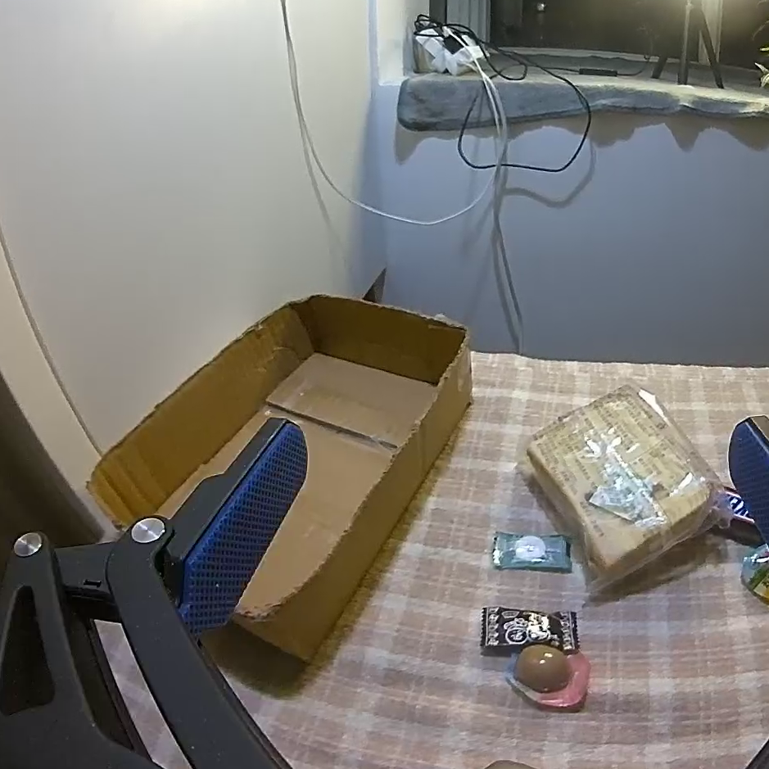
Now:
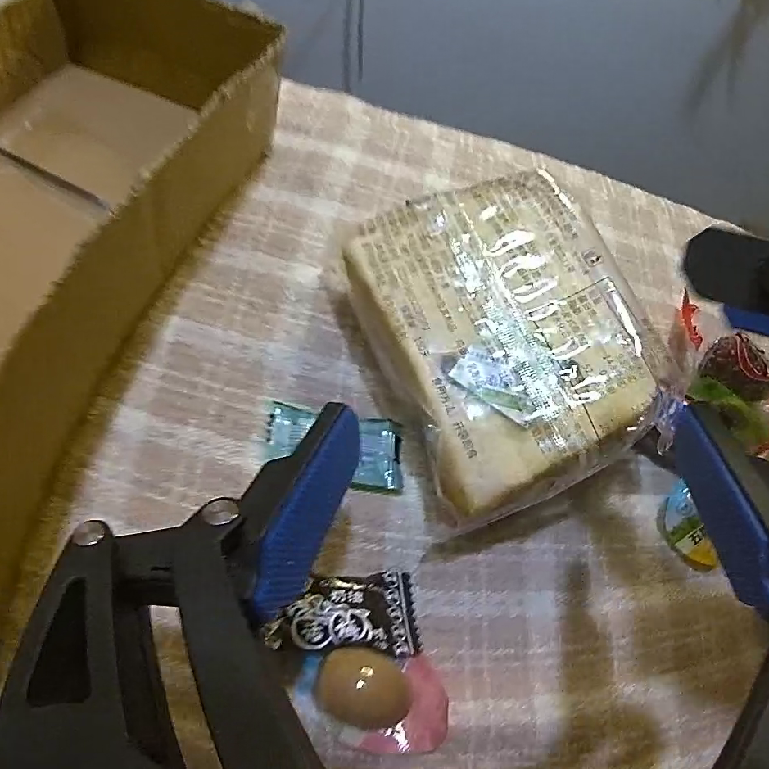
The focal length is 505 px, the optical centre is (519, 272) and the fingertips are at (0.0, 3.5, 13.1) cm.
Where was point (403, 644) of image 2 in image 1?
[569, 645]
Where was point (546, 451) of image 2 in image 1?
[644, 532]
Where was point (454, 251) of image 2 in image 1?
[586, 439]
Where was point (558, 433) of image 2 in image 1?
[650, 521]
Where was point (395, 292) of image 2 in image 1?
[557, 465]
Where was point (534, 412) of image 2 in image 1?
[636, 512]
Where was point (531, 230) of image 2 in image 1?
[625, 419]
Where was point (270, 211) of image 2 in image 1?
[480, 435]
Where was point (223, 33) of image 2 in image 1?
[427, 333]
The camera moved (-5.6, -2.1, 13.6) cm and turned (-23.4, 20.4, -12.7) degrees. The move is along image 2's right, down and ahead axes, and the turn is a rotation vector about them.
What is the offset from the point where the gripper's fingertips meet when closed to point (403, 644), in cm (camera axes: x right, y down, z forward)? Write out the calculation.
Same point in image 1: (569, 645)
Lens distortion: too large to triangulate
Estimated depth ≈ 11.4 cm
Right of the camera ≈ -3.4 cm
Down from the camera ≈ 10.8 cm
Offset = (right, down, depth) − fingertips = (-3.4, 10.8, 11.4) − (0.0, 3.5, 13.1) = (-3.4, 7.3, -1.7) cm
Is that point where the fingertips would close? no
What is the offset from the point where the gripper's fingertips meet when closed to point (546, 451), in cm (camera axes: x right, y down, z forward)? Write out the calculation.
Same point in image 1: (644, 532)
Lens distortion: too large to triangulate
Estimated depth ≈ 14.4 cm
Right of the camera ≈ 0.8 cm
Down from the camera ≈ 5.3 cm
Offset = (right, down, depth) − fingertips = (0.8, 5.3, 14.4) − (0.0, 3.5, 13.1) = (0.8, 1.8, 1.3) cm
Is that point where the fingertips would close? no
